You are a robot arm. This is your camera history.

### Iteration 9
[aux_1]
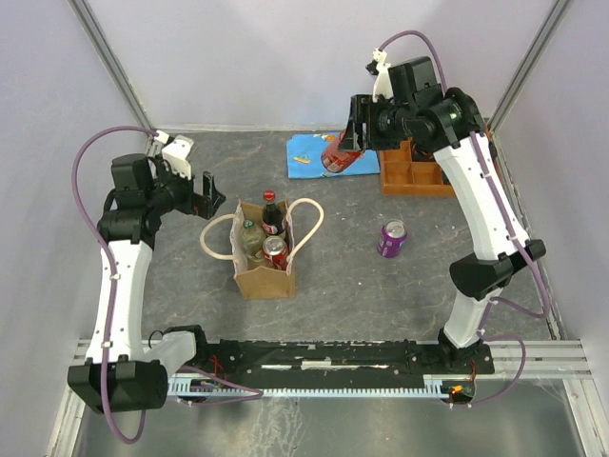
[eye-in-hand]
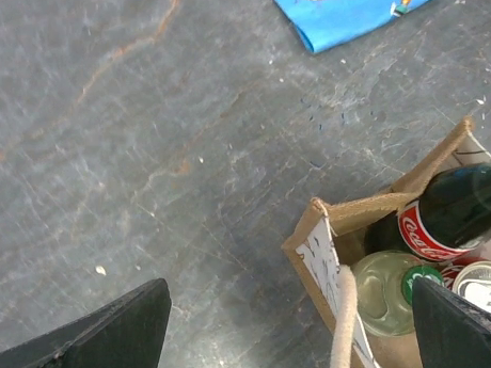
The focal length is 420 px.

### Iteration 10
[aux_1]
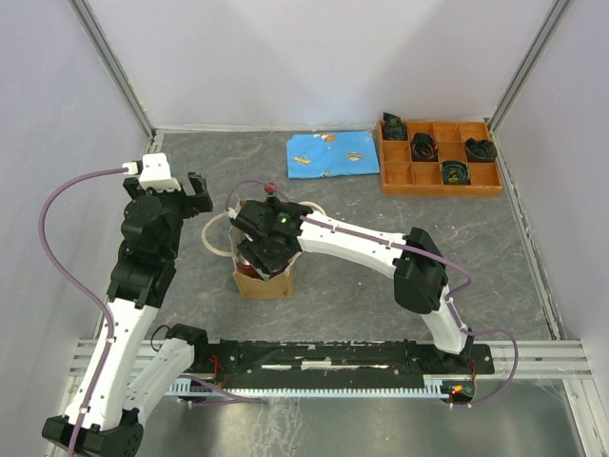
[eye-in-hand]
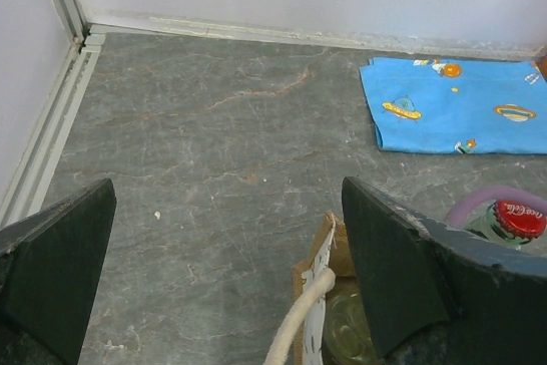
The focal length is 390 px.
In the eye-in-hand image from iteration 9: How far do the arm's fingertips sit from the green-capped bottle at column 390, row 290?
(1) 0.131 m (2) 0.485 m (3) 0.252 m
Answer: (1) 0.131 m
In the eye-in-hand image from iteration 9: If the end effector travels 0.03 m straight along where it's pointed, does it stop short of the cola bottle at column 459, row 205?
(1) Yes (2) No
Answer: (1) Yes
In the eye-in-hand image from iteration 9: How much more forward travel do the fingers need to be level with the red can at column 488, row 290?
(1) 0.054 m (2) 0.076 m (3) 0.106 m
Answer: (2) 0.076 m
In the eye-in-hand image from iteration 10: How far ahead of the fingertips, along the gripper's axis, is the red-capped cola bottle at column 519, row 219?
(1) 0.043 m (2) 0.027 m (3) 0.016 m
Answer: (2) 0.027 m
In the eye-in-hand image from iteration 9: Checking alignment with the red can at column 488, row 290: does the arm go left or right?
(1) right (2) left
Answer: (1) right
